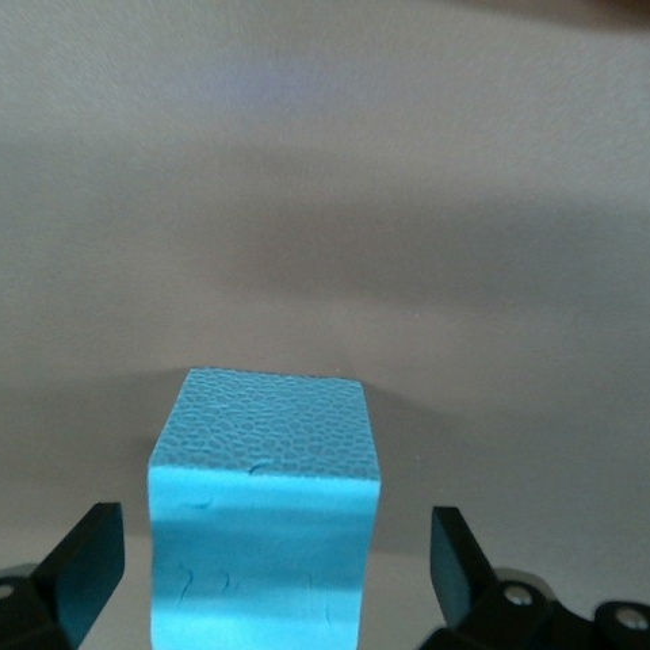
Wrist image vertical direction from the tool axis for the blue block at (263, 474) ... up
